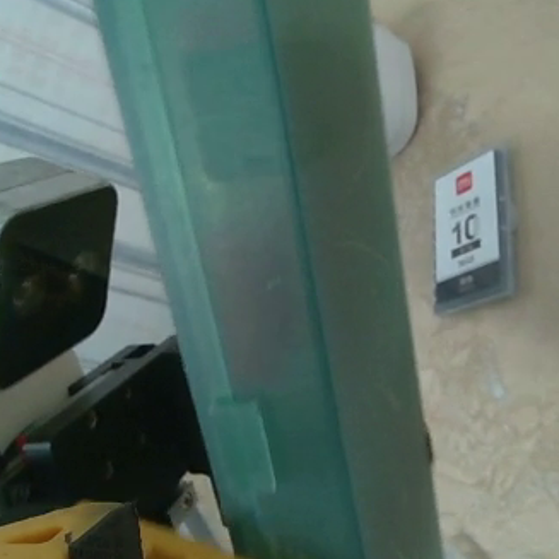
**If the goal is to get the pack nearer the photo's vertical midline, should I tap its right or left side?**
right

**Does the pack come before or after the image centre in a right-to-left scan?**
before

